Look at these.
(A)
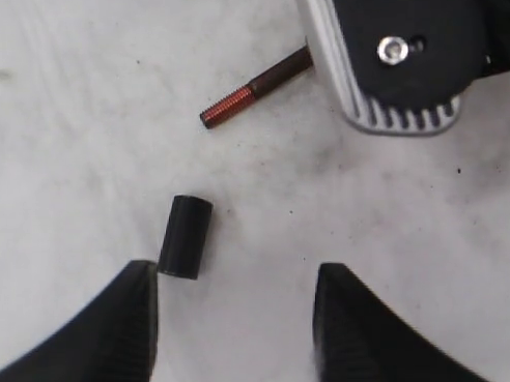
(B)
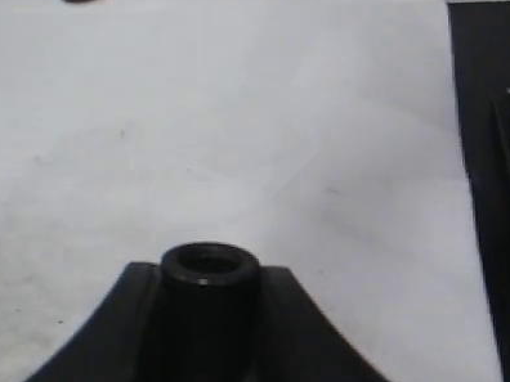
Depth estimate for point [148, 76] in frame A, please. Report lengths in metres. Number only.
0.242

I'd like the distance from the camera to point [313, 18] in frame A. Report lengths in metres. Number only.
0.092

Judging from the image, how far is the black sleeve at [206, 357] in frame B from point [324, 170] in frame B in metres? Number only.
0.336

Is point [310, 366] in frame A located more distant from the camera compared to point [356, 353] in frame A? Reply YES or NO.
YES.

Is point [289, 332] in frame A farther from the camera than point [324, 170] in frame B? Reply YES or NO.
NO.

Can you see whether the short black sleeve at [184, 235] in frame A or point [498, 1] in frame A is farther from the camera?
short black sleeve at [184, 235] in frame A

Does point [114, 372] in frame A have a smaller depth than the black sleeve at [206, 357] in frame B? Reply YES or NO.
YES.

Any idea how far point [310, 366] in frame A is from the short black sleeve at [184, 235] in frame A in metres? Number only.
0.076

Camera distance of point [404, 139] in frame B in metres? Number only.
0.462

